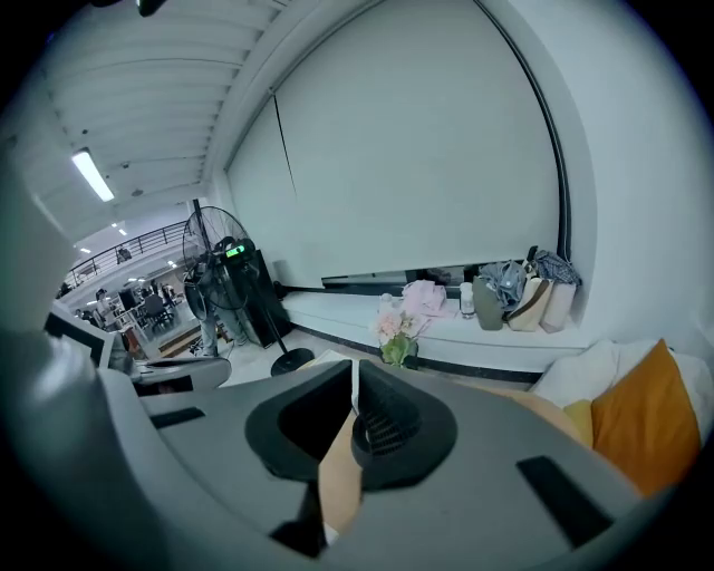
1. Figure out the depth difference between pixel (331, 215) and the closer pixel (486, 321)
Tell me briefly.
Roughly 0.531 m farther from the camera.
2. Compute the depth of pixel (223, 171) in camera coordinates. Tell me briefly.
It's about 2.058 m away.
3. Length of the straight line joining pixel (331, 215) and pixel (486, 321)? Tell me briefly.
That's roughly 1.198 m.
